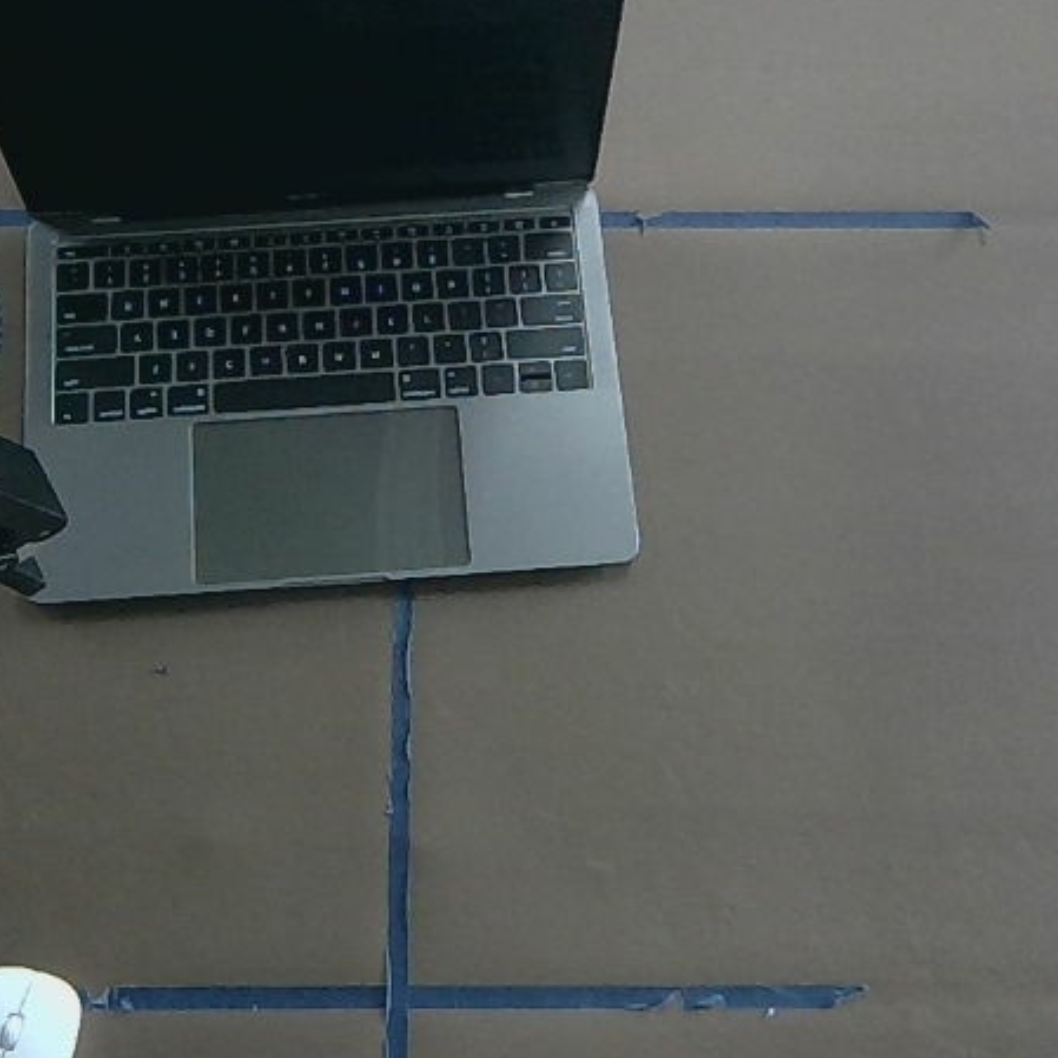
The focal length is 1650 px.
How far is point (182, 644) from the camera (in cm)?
81.7
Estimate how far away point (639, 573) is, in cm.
82.8
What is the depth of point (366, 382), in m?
0.857
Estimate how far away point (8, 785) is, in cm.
79.0
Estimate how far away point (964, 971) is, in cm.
76.1
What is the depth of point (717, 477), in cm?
85.1
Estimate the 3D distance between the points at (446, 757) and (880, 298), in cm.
34.0
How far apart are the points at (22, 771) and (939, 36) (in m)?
0.638
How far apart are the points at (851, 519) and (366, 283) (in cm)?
27.9
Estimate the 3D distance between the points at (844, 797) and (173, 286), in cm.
42.7
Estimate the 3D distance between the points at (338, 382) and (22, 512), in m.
0.376
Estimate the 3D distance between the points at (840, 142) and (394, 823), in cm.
44.7
